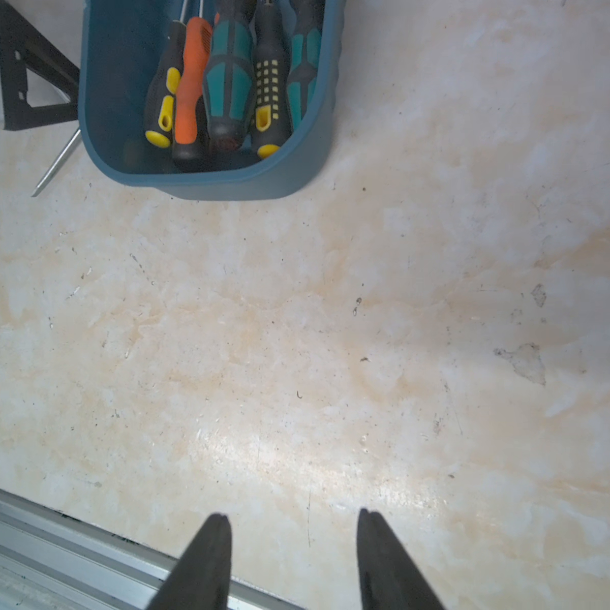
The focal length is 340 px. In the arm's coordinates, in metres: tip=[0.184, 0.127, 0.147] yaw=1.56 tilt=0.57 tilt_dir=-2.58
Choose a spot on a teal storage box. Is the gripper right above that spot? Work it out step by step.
Teal storage box: pixel (124, 34)
Going straight down, the gripper lands at: (366, 408)
Error right in the image ≈ -0.157 m
Error up in the image ≈ 0.232 m
Image right, in the arm's axes = (cos(yaw), sin(yaw)) = (cos(1.56), sin(1.56)) = (0.011, 1.000)
Image up, in the arm's axes = (-sin(yaw), cos(yaw)) = (-1.000, 0.011)
Move = error right * image right + error up * image up = -0.157 * (0.011, 1.000) + 0.232 * (-1.000, 0.011) = (-0.234, -0.154) m
New position = tip + move = (0.184, 0.127) + (-0.234, -0.154) = (-0.050, -0.027) m
Length of the move = sqrt((-0.234)^2 + (-0.154)^2) = 0.280 m
Lined up (within 0.02 m)? 0.280 >= 0.02, so no
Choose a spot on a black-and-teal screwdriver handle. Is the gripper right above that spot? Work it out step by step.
Black-and-teal screwdriver handle: pixel (297, 85)
Going straight down, the gripper lands at: (366, 408)
Error right in the image ≈ -0.038 m
Error up in the image ≈ 0.186 m
Image right, in the arm's axes = (cos(yaw), sin(yaw)) = (cos(1.56), sin(1.56)) = (0.011, 1.000)
Image up, in the arm's axes = (-sin(yaw), cos(yaw)) = (-1.000, 0.011)
Move = error right * image right + error up * image up = -0.038 * (0.011, 1.000) + 0.186 * (-1.000, 0.011) = (-0.186, -0.036) m
New position = tip + move = (0.184, 0.127) + (-0.186, -0.036) = (-0.002, 0.091) m
Length of the move = sqrt((-0.186)^2 + (-0.036)^2) = 0.189 m
Lined up (within 0.02 m)? 0.189 >= 0.02, so no
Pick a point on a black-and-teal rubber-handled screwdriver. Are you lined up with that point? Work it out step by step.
Black-and-teal rubber-handled screwdriver: pixel (229, 81)
Going straight down, the gripper lands at: (366, 408)
Error right in the image ≈ -0.071 m
Error up in the image ≈ 0.179 m
Image right, in the arm's axes = (cos(yaw), sin(yaw)) = (cos(1.56), sin(1.56)) = (0.011, 1.000)
Image up, in the arm's axes = (-sin(yaw), cos(yaw)) = (-1.000, 0.011)
Move = error right * image right + error up * image up = -0.071 * (0.011, 1.000) + 0.179 * (-1.000, 0.011) = (-0.180, -0.069) m
New position = tip + move = (0.184, 0.127) + (-0.180, -0.069) = (0.004, 0.058) m
Length of the move = sqrt((-0.180)^2 + (-0.069)^2) = 0.193 m
Lined up (within 0.02 m)? 0.193 >= 0.02, so no
